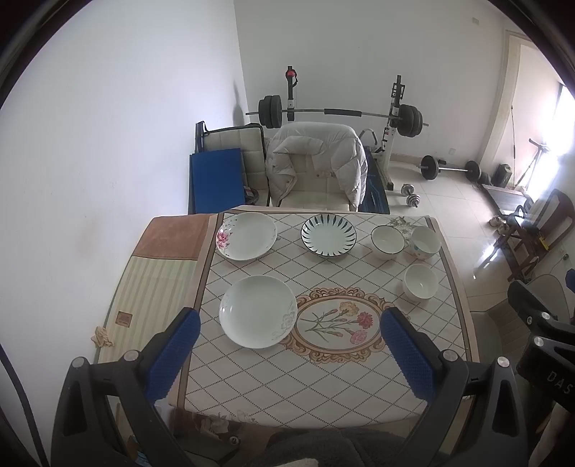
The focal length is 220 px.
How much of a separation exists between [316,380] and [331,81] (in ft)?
7.682

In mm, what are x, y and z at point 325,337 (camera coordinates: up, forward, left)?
(-238, 526, -94)

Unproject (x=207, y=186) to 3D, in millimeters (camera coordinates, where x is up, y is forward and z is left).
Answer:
(328, 1164, 460)

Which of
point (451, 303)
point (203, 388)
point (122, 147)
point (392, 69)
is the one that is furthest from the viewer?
point (392, 69)

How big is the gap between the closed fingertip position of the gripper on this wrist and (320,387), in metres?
0.447

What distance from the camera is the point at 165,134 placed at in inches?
33.22

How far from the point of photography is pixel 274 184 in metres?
1.304

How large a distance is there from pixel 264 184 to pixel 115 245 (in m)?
0.959

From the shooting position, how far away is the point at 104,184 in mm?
544

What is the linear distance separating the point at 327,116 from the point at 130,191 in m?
1.954

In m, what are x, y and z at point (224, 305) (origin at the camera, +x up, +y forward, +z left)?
(-0.171, 0.579, 0.178)

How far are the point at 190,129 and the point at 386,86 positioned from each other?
1.918m

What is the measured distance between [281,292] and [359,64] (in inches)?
86.92

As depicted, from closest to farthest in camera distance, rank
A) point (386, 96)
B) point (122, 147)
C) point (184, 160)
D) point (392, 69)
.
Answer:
point (122, 147)
point (184, 160)
point (392, 69)
point (386, 96)

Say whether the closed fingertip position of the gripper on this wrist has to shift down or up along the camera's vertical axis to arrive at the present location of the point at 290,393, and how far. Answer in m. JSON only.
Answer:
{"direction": "down", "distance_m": 0.322}

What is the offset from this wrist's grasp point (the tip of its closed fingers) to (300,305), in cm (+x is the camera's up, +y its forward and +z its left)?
(-13.3, 45.5, -3.3)

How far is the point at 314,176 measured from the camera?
1.268m

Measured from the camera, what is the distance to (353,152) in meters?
1.091

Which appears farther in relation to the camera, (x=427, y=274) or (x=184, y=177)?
(x=184, y=177)

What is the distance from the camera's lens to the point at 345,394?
42.7 centimetres

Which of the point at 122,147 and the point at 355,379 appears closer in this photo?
the point at 355,379

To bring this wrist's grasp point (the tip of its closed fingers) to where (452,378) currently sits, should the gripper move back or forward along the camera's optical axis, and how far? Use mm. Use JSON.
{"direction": "back", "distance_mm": 75}

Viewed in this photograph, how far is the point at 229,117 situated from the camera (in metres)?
1.583

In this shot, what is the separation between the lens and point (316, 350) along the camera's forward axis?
0.506 m

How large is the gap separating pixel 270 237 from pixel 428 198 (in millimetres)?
1954

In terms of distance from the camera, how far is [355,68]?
1.571 metres

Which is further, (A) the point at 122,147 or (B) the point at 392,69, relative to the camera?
(B) the point at 392,69
